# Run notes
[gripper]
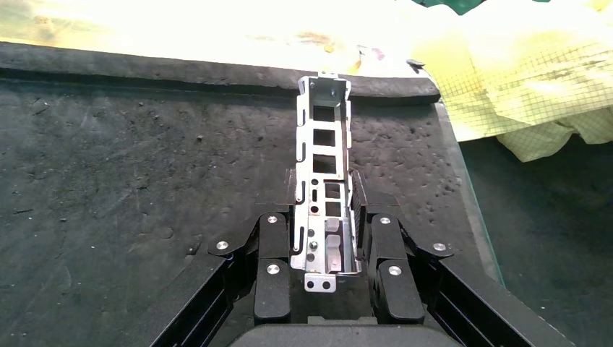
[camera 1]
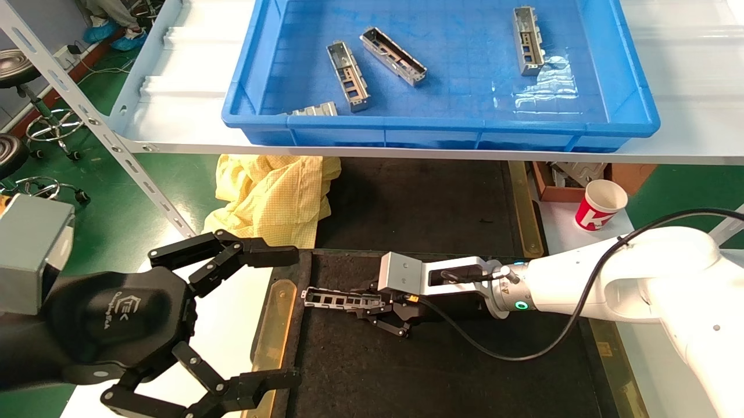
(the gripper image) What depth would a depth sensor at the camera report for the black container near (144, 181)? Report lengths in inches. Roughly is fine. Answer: 7
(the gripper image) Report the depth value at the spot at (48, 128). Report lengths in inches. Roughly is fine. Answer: 7
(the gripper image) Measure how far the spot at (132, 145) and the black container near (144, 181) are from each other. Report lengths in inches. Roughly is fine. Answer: 1
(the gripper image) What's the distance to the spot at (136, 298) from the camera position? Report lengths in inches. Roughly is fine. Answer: 6
